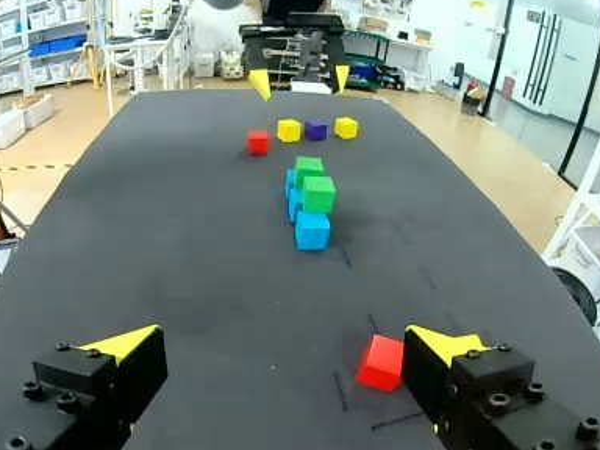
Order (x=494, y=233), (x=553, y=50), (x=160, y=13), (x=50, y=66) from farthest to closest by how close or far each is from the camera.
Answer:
(x=50, y=66) → (x=553, y=50) → (x=160, y=13) → (x=494, y=233)

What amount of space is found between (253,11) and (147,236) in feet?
14.00

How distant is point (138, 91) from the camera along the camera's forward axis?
2.64 m

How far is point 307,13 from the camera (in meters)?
0.35

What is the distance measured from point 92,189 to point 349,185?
36.4 centimetres

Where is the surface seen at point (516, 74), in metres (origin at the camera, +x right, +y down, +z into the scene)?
(2.868, -1.964, 3.337)

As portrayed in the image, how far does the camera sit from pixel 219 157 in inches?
19.45

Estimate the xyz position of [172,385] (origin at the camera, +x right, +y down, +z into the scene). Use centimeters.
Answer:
(-9.4, 11.9, 21.1)

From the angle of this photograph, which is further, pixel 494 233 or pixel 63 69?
pixel 63 69

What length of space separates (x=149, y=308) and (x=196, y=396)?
94mm

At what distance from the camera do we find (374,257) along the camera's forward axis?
0.35m

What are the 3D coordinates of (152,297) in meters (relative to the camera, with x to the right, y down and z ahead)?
(-0.133, 0.066, 0.273)

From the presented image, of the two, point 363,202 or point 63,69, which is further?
point 63,69

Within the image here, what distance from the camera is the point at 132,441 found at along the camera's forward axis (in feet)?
0.55

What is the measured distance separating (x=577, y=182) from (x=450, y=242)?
3590 mm

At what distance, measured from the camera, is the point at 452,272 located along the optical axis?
343mm

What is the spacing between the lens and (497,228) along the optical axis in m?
0.42

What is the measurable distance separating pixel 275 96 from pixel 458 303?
0.66 meters

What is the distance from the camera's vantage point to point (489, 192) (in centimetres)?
219.7

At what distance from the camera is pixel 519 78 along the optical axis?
330.3cm

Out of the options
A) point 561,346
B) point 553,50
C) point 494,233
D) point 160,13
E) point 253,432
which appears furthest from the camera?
point 553,50

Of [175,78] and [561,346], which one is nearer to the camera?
[561,346]

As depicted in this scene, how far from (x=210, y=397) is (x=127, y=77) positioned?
4431 millimetres
